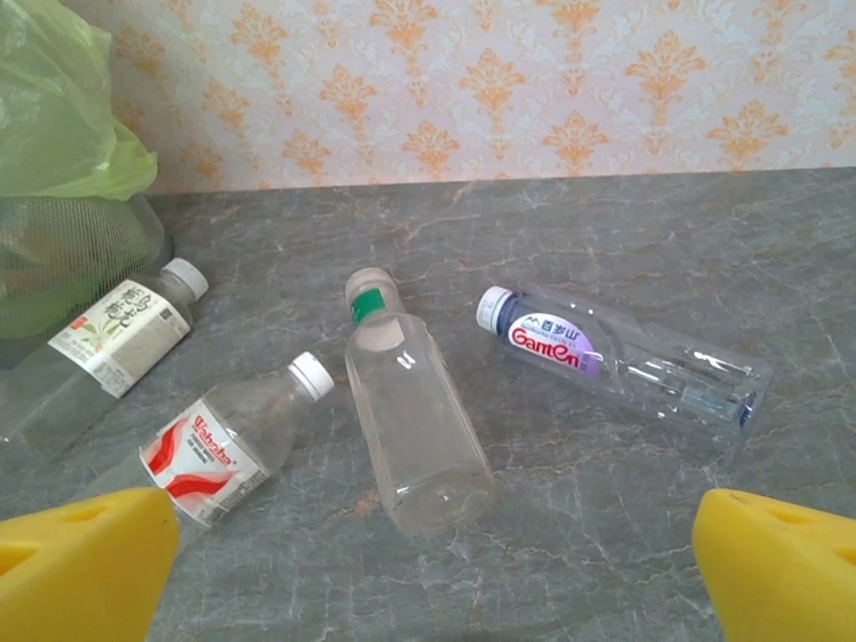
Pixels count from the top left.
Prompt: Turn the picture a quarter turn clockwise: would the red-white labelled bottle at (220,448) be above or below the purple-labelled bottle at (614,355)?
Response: above

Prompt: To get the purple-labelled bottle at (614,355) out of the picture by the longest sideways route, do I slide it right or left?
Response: left

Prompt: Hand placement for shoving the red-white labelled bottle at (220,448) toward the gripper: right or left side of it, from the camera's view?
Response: left

